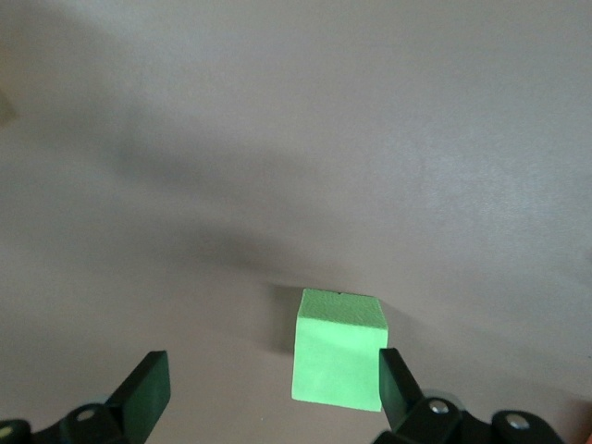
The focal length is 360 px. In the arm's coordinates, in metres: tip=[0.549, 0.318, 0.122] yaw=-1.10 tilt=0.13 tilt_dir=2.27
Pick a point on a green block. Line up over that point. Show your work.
Green block: at (339, 361)
Going straight down, the gripper lands at: (302, 275)
Offset right in the picture ~ 0.031 m
Offset up in the picture ~ -0.041 m
Picture right, in the arm's axes = (cos(yaw), sin(yaw)) = (cos(-1.10), sin(-1.10)) = (0.454, -0.891)
Picture up, in the arm's axes = (-sin(yaw), cos(yaw)) = (0.891, 0.454)
Move = offset right * picture right + offset up * picture up = 0.031 * (0.454, -0.891) + (-0.041) * (0.891, 0.454) = (-0.022, -0.046) m
Goal = tip + move = (0.549, 0.318) + (-0.022, -0.046) = (0.527, 0.272) m
Length of the move = sqrt((-0.022)**2 + (-0.046)**2) = 0.051 m
Lined up to begin with (within 0.02 m)? 0.051 >= 0.02, so no
